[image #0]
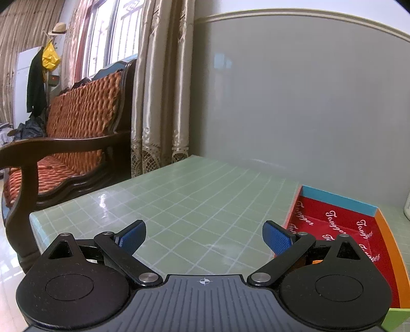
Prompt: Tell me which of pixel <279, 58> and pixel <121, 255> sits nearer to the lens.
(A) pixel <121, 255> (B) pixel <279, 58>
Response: (A) pixel <121, 255>

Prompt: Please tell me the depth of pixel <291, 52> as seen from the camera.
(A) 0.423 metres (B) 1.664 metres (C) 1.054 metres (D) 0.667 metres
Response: (A) 0.423 metres

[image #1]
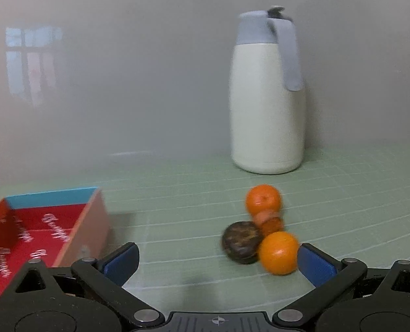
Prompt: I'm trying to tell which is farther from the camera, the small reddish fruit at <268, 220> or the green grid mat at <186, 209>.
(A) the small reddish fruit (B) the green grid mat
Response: (B) the green grid mat

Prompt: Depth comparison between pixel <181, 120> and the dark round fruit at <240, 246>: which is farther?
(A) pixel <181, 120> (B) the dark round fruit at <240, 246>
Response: (A) pixel <181, 120>

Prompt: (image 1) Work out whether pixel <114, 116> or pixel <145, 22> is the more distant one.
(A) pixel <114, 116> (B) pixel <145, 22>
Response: (A) pixel <114, 116>

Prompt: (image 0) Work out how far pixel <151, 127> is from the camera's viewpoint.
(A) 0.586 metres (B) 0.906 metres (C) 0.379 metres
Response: (A) 0.586 metres

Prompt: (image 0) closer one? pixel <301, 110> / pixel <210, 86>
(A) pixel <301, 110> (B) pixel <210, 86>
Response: (A) pixel <301, 110>

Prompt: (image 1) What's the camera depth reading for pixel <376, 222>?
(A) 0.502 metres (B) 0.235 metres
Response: (B) 0.235 metres

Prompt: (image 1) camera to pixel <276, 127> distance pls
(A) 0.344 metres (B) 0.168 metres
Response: (A) 0.344 metres

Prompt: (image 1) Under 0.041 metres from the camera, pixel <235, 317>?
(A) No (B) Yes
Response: (A) No

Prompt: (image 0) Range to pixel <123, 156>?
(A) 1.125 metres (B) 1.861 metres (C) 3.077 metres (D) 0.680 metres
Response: (D) 0.680 metres

